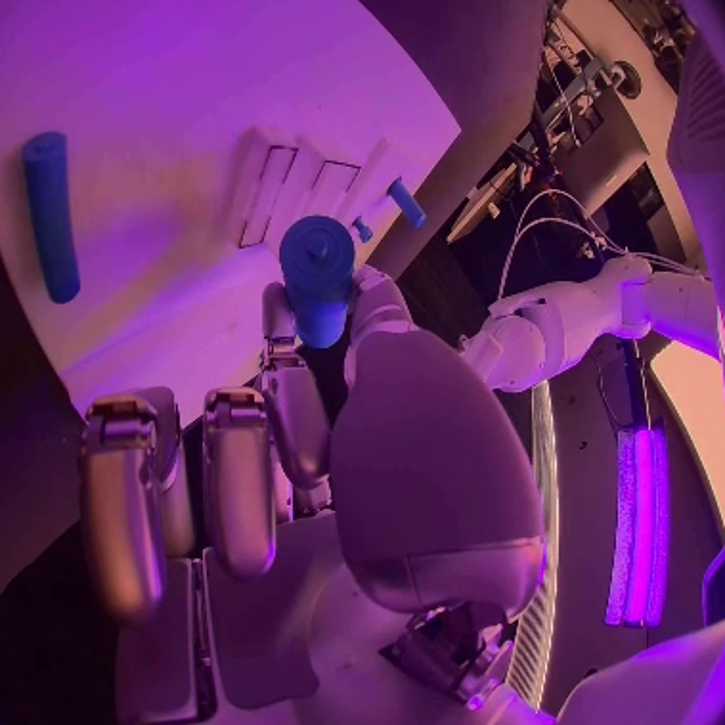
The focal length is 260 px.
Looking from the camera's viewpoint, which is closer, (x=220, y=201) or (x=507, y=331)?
(x=220, y=201)

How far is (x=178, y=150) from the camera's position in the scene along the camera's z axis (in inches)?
2.89

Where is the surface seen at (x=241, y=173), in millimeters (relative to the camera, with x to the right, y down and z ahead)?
(-60, -79, 109)

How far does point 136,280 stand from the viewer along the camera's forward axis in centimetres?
9.8

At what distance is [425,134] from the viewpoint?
0.714ft

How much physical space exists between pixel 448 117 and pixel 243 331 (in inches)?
11.41

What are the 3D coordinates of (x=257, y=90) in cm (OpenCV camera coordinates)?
(-4.2, -9.5, 8.1)

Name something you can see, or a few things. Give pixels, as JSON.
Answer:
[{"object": "short blue cylinder", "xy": [318, 272]}]

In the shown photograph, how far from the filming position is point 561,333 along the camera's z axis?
32.2cm

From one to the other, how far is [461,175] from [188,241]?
49.5 centimetres

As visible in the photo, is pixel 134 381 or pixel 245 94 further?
pixel 134 381

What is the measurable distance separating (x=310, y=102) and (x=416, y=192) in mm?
258

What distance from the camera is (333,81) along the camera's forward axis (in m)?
0.104

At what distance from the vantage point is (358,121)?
0.467 ft

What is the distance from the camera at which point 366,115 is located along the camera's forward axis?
14.3cm

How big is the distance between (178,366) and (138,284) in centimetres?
10.8

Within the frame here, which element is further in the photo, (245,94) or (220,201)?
(220,201)

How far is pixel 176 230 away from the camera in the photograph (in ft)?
0.333
